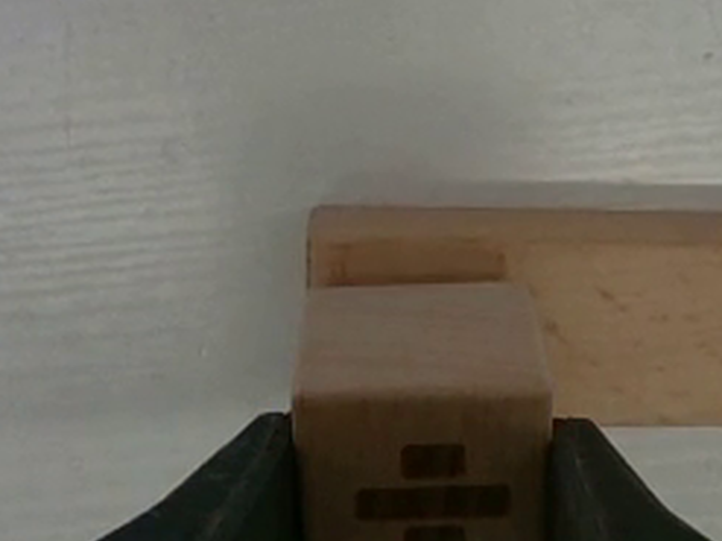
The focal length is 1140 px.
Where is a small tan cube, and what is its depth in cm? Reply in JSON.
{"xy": [422, 381], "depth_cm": 12.9}
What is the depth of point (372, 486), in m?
0.13
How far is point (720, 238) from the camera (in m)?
0.17
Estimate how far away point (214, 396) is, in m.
0.18
